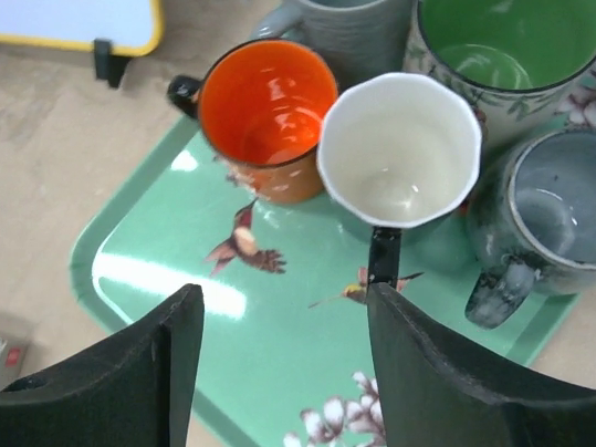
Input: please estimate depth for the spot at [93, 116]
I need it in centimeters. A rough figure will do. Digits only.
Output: 41
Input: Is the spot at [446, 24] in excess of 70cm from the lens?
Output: no
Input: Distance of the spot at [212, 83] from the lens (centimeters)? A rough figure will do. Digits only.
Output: 31
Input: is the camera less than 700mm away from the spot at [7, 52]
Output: yes
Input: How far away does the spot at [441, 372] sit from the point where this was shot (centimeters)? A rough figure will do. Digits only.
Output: 8
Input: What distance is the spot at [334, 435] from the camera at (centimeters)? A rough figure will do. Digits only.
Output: 32
